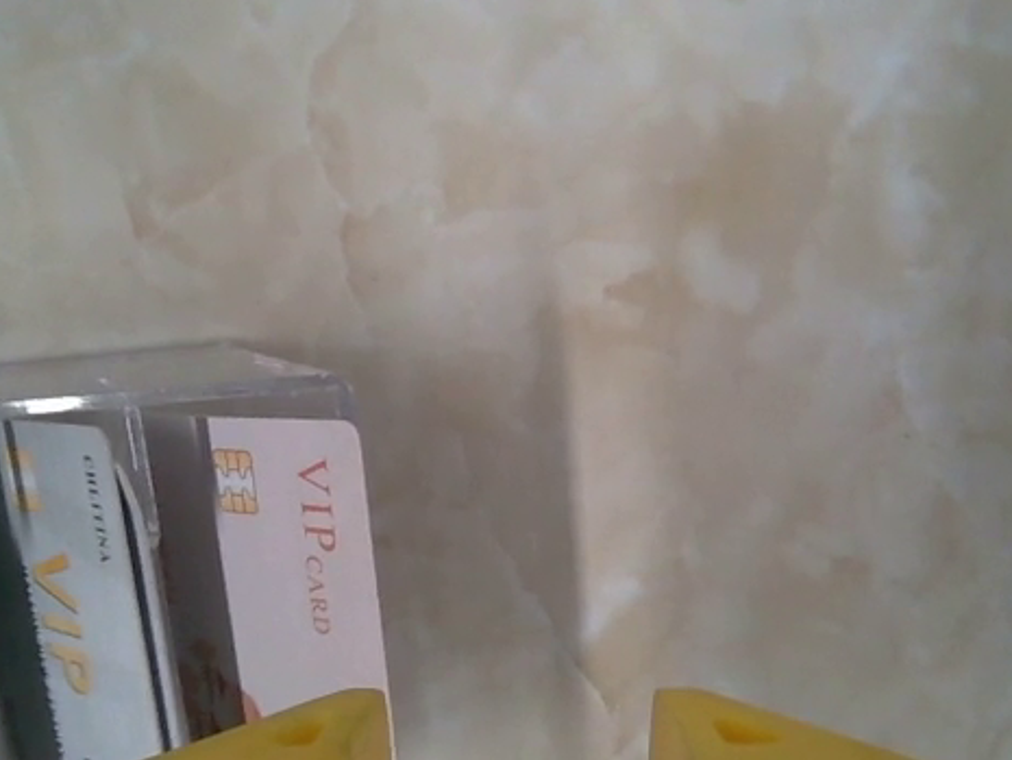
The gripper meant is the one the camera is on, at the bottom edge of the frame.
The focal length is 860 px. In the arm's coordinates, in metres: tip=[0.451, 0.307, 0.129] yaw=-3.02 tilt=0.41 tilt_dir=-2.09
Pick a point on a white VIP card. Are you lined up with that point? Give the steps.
White VIP card: at (288, 552)
Where the gripper would land: (394, 499)
Offset right in the picture ≈ -0.025 m
Offset up in the picture ≈ 0.005 m (as if seen from straight overhead; perspective puts the point's pixel below the landing spot)
Picture right, in the arm's axes = (cos(yaw), sin(yaw)) = (cos(-3.02), sin(-3.02)) = (-0.993, -0.121)
Picture up, in the arm's axes = (-sin(yaw), cos(yaw)) = (0.121, -0.993)
Move = offset right · picture right + offset up · picture up = -0.025 · (-0.993, -0.121) + 0.005 · (0.121, -0.993) = (0.025, -0.002) m
New position = tip + move = (0.451, 0.307) + (0.025, -0.002) = (0.476, 0.305) m
Length of the move = √(0.025² + (-0.002)²) = 0.025 m
Lined up (within 0.02 m)? 0.025 ≥ 0.02, so no
